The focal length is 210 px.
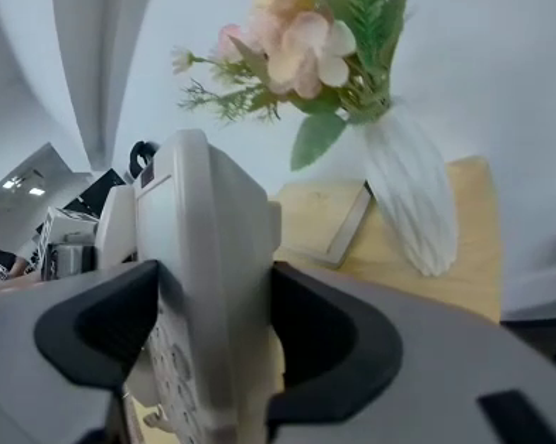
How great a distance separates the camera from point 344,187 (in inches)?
15.73

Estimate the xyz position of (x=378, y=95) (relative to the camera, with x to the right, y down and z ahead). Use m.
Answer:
(0.069, -0.076, 0.122)

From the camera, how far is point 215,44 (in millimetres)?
303

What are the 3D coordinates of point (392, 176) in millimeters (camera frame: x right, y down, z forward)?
(90, -31, 164)

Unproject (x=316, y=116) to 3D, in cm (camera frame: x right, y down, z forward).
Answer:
(2.7, -6.4, 12.6)

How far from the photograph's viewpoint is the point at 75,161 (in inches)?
70.61

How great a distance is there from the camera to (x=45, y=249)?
147 millimetres

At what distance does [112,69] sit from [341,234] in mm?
883

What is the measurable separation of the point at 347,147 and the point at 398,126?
269 mm

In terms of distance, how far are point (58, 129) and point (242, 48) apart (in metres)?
3.179

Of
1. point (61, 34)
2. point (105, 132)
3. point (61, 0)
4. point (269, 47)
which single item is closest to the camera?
point (269, 47)

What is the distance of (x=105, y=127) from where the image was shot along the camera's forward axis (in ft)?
3.156

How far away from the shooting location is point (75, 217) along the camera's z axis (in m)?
0.191

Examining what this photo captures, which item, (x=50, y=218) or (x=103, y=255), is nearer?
(x=103, y=255)

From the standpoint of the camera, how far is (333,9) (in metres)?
0.074

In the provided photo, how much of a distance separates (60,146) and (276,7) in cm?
316.5

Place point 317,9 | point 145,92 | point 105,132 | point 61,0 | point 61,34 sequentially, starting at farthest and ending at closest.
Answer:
1. point 105,132
2. point 145,92
3. point 61,34
4. point 61,0
5. point 317,9

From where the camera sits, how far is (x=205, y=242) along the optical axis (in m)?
0.071

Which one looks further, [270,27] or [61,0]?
[61,0]

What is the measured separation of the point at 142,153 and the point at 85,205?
1005 mm

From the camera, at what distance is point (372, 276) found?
1.025 ft

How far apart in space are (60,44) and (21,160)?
9.011ft
